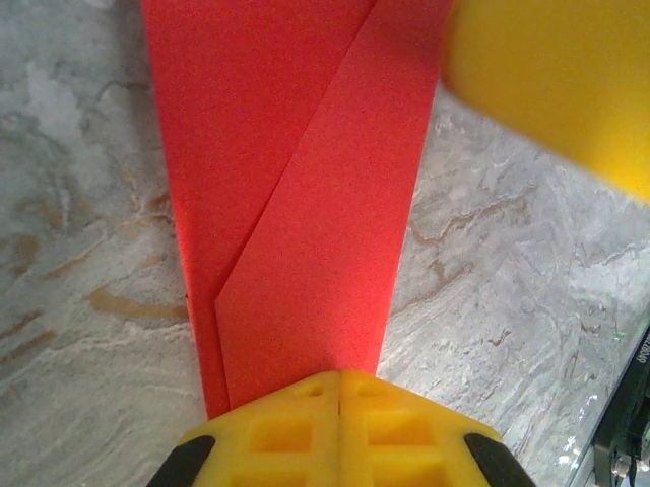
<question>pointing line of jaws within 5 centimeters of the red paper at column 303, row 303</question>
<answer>yes</answer>
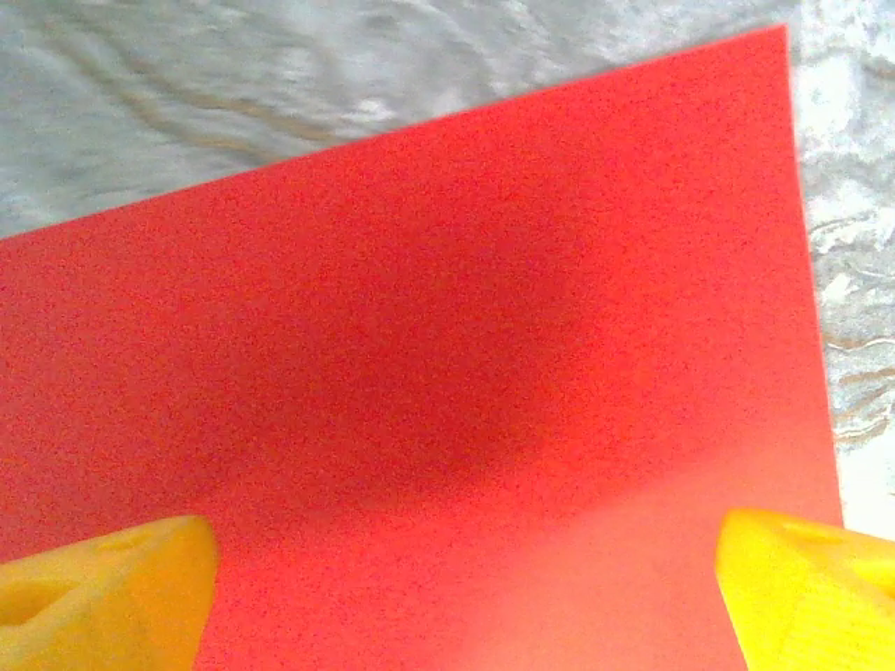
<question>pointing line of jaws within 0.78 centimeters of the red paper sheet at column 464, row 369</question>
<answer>no</answer>
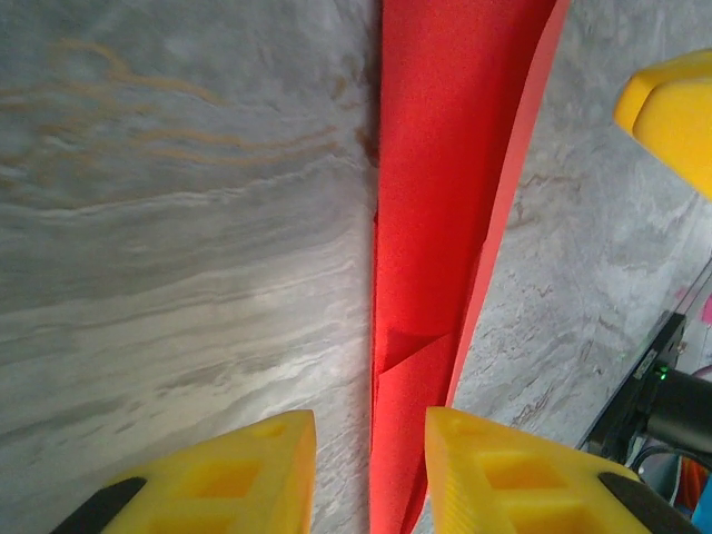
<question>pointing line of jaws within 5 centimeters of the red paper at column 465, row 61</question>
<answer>no</answer>
